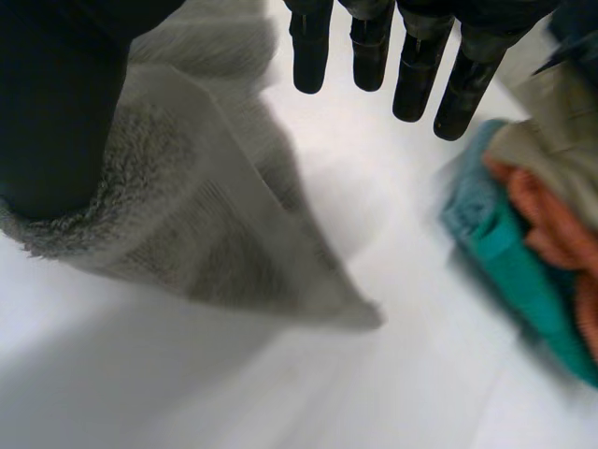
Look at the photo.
Input: Is pixel (401, 167) more distant from the camera than 24cm?
A) Yes B) No
Output: A
Input: depth of pixel (415, 258)
A) 79.4cm B) 30.7cm C) 49.4cm D) 19.1cm
Output: B
Input: I want to know how far pixel (415, 258) is from pixel (409, 263). Answer in cm.
Output: 0.9cm
Input: Is pixel (476, 126) further back in the scene than pixel (205, 415)?
A) No B) Yes
Output: B
Input: Can you tell if pixel (394, 150) is closer to the camera than pixel (409, 263)?
A) No B) Yes
Output: A
Input: the depth at pixel (311, 392)?
A) 33.2cm B) 51.4cm C) 79.7cm D) 21.4cm
Output: D
Input: Now find how far pixel (205, 415) is from pixel (401, 167).
A) 7.3cm B) 27.5cm C) 14.1cm D) 3.7cm
Output: B
